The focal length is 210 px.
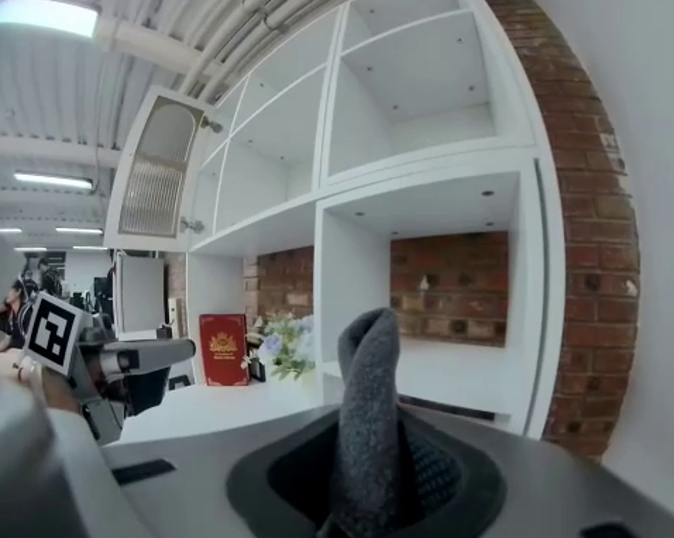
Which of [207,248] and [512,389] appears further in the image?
[207,248]

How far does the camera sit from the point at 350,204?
299mm

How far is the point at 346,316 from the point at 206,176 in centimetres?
85.3

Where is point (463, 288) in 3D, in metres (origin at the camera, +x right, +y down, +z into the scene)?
(0.298, 0.040, 0.447)

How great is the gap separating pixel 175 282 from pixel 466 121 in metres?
2.631

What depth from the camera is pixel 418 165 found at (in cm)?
22.8

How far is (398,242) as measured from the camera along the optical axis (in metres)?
0.565

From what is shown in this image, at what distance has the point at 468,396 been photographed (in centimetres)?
17.2

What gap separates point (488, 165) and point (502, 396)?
0.247m

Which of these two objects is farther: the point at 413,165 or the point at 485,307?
the point at 485,307

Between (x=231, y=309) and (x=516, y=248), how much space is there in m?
0.973

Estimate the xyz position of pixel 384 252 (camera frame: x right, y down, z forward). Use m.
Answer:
(0.104, -0.037, 0.464)

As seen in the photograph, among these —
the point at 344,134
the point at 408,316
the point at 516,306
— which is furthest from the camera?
the point at 408,316

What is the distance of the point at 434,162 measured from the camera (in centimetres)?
21.5

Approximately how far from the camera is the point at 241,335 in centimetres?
76.2

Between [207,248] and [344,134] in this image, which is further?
[207,248]

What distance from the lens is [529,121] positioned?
0.493 feet

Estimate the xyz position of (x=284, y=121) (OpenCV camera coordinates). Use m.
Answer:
(-0.158, -0.413, 0.551)

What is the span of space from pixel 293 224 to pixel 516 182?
0.402m

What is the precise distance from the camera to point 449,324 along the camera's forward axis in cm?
45.9

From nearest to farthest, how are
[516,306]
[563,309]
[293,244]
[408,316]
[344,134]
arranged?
1. [563,309]
2. [516,306]
3. [344,134]
4. [408,316]
5. [293,244]

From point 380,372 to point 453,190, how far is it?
0.753 ft

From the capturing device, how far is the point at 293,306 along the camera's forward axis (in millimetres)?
812
